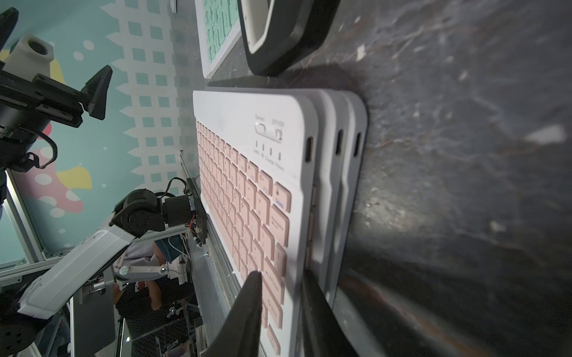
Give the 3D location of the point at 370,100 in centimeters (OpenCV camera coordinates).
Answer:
(3.3, -2.5, 7.3)

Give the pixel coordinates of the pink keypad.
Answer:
(241,197)

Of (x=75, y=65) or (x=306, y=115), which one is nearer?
(x=306, y=115)

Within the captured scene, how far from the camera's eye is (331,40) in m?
0.085

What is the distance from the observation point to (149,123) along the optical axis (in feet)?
2.092

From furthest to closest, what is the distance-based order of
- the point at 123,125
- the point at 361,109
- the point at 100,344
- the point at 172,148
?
the point at 100,344 > the point at 172,148 > the point at 123,125 > the point at 361,109

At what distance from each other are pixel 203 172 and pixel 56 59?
0.590 metres

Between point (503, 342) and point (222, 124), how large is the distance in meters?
0.159

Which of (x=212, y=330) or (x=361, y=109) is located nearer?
(x=361, y=109)

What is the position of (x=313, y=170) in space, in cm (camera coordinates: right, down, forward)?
(1.3, -0.1, 7.7)

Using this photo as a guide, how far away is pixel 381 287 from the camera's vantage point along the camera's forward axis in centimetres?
7.8

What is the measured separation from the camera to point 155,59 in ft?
1.957

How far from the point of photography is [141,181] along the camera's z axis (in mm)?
679

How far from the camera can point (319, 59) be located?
0.092 metres

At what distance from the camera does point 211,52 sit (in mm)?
219

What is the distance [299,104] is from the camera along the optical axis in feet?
0.217
